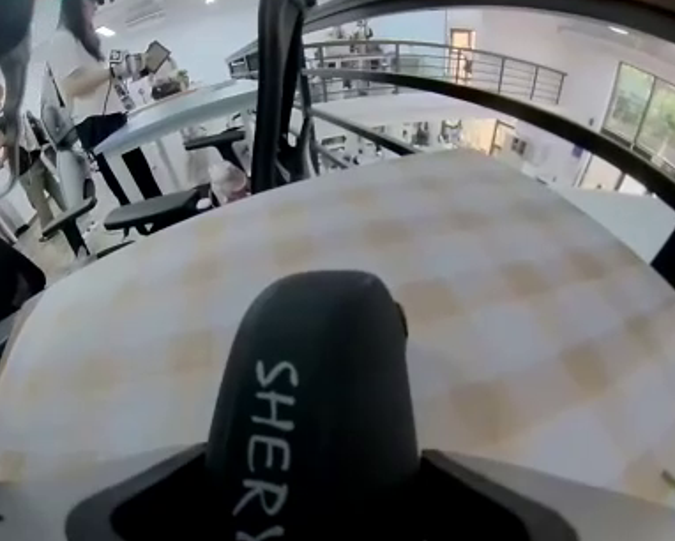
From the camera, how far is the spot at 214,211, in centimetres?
26.0 centimetres
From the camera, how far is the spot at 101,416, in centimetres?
10.9 centimetres
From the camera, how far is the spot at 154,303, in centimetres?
17.4 centimetres
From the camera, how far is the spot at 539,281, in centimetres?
16.0 centimetres
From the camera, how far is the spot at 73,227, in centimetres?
65.8 centimetres
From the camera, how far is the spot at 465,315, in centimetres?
14.6 centimetres
